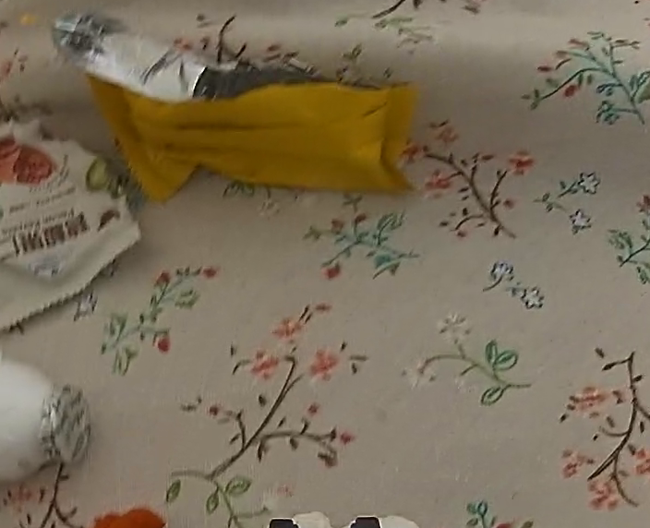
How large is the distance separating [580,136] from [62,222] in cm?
21.3

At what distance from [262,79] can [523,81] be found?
0.296ft

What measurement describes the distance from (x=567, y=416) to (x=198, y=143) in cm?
16.7

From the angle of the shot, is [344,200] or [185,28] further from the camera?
[344,200]

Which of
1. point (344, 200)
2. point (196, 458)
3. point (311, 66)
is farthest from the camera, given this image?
point (344, 200)

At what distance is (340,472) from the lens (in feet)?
0.542

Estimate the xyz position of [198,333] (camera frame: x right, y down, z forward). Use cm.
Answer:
(-4.6, 2.4, 20.2)

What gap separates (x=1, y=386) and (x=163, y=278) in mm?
77

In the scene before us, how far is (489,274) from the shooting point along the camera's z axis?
204 mm

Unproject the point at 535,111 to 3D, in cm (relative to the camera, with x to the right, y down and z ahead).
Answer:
(7.6, -5.9, 19.5)

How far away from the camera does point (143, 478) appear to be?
0.170 m

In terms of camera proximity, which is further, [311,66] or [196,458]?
[311,66]

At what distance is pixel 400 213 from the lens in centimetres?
22.5

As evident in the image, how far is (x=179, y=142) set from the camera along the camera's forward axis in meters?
0.222

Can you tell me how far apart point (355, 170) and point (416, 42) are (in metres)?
0.054

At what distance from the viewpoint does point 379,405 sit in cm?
17.7

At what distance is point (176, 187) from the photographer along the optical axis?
246 mm

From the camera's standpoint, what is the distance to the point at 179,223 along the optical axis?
0.236m

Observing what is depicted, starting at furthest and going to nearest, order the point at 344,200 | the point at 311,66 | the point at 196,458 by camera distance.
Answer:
the point at 344,200
the point at 311,66
the point at 196,458

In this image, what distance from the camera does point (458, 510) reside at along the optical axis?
0.154 m

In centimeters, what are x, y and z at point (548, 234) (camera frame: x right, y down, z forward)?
(8.7, -1.4, 21.2)

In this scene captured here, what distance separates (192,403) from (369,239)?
90 millimetres

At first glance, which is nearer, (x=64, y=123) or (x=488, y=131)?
(x=488, y=131)
